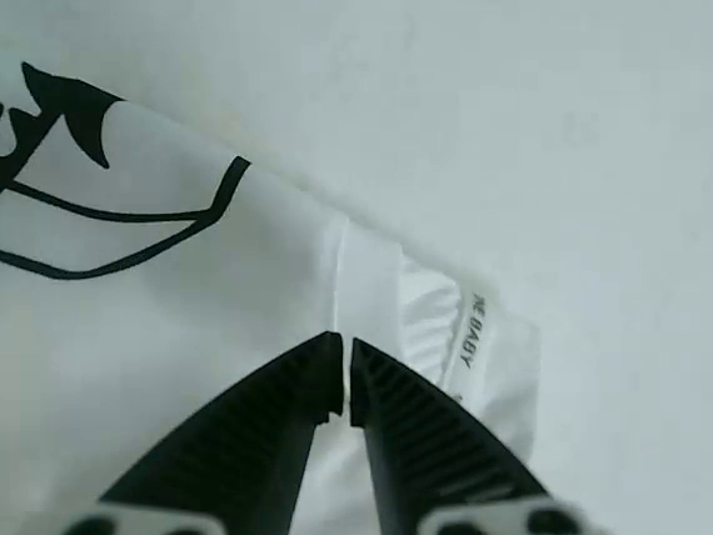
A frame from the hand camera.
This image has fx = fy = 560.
I'd like the distance from the camera to pixel (298,305). Answer in cm.
Answer: 16.8 cm
I'm trying to tell which is farther from the camera, pixel (533,25) or pixel (39,485).
Answer: pixel (533,25)
Where along the depth axis is pixel (532,346), counting from the camera (cm)?
Answer: 18.6 cm
Give the depth of pixel (344,121) relative to the camera. Answer in cm.
Answer: 18.1 cm
What is the distance between the camera and pixel (666,144) (cm)?
Answer: 19.5 cm
From the camera, how far is pixel (188,1) (cm)?
Answer: 17.6 cm
How much is the distance from pixel (344,121) to pixel (532,346) (cm)?
Answer: 9.6 cm
Find the real distance, not the image one, between pixel (666,144) and pixel (533,25). Answer in cm.
Answer: 6.2 cm
